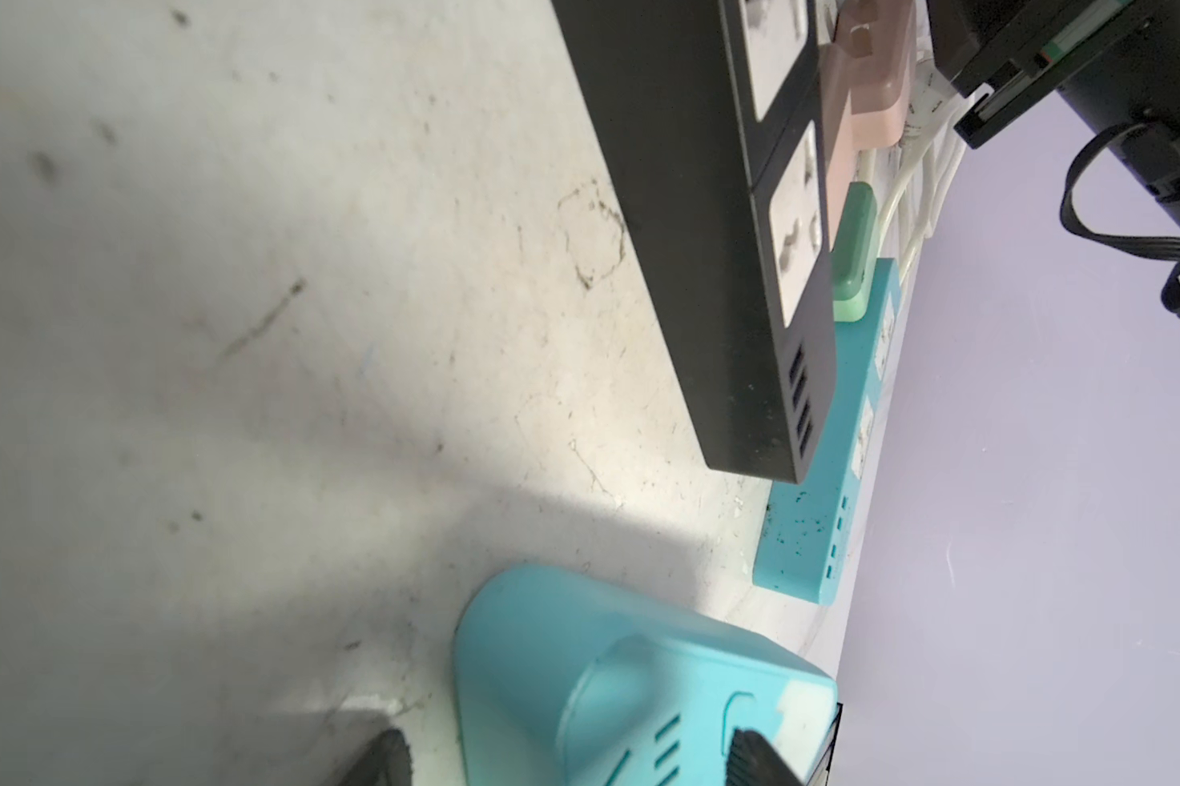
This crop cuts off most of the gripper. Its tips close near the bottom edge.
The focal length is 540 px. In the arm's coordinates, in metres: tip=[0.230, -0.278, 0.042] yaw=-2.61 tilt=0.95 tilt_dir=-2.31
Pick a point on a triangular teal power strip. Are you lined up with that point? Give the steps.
Triangular teal power strip: at (572, 690)
Where the gripper would land if it went straight down: (575, 768)
Offset right in the image ≈ -0.005 m
Offset up in the image ≈ 0.018 m
Image right, in the arm's axes = (cos(yaw), sin(yaw)) = (cos(-2.61), sin(-2.61)) = (-0.862, -0.507)
Image up, in the arm's axes = (-sin(yaw), cos(yaw)) = (0.507, -0.862)
Move = offset right · image right + offset up · image up = -0.005 · (-0.862, -0.507) + 0.018 · (0.507, -0.862) = (0.013, -0.013) m
New position = tip + move = (0.230, -0.278) + (0.013, -0.013) = (0.243, -0.291) m
Distance to move = √(0.013² + (-0.013)²) = 0.018 m
Lined up (within 0.02 m)? 0.018 < 0.02, so yes
